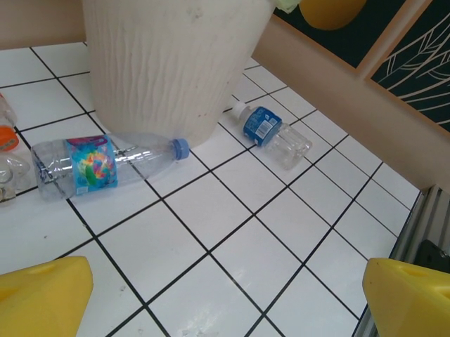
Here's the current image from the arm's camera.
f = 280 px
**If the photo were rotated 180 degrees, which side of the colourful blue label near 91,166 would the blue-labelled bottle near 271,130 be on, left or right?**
left

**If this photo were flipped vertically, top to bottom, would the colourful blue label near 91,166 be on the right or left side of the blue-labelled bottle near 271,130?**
left

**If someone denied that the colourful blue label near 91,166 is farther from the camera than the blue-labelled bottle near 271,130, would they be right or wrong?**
right

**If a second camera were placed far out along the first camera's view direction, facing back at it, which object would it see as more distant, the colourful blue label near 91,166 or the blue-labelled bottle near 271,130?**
the colourful blue label

